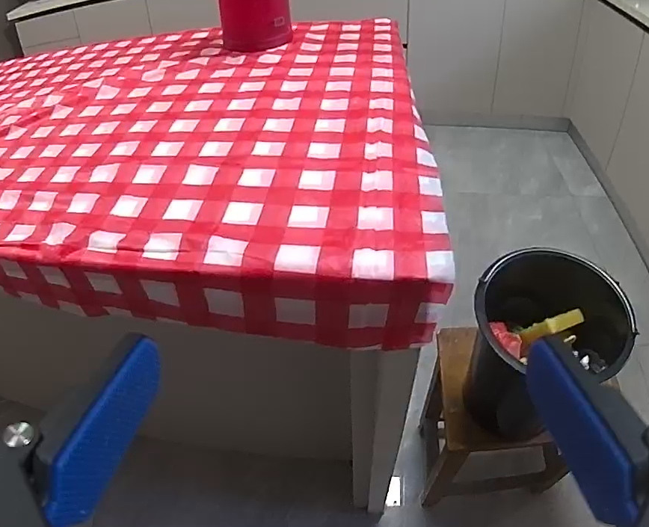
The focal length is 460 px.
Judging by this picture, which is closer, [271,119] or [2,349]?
[271,119]

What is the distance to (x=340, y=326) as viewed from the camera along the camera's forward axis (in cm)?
39.5

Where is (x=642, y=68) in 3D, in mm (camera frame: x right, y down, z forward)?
(1174, -681, 1264)

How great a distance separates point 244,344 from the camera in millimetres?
730

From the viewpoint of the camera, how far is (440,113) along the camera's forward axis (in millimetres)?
2092

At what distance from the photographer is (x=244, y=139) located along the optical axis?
51.3cm

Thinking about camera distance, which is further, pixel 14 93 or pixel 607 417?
pixel 14 93

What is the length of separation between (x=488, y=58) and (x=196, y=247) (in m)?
1.92

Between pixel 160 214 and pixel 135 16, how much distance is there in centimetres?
189.6

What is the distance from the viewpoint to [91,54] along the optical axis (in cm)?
81.2

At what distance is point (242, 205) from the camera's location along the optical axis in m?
0.43

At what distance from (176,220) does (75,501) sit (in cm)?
36.5

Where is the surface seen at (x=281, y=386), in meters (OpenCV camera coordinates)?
(-0.079, 0.226, 0.818)

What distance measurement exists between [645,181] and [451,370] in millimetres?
1233

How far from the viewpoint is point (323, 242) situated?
0.39 m

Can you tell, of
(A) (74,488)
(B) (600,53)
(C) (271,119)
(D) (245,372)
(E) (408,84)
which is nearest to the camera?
(A) (74,488)

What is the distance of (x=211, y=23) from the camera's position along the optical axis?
1815 mm
